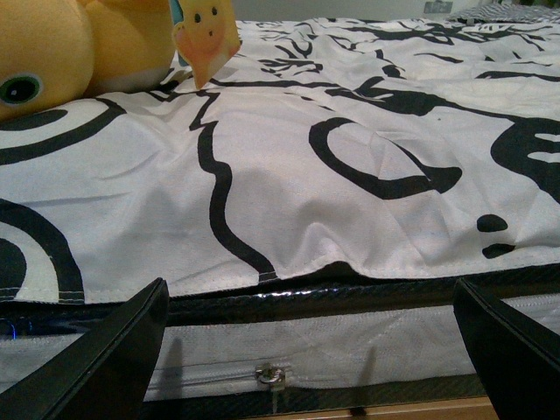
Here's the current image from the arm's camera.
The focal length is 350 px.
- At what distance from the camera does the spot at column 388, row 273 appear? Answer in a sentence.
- The z-distance from the camera to the spot at column 388, row 273 is 6.3in.
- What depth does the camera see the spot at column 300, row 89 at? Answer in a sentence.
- From the viewpoint of this photo, the spot at column 300, row 89 is 10.9in away.
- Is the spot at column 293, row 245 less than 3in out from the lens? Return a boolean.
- false
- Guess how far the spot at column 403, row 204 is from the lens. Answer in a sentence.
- Judging by eye, the spot at column 403, row 204 is 6.5in from the camera.
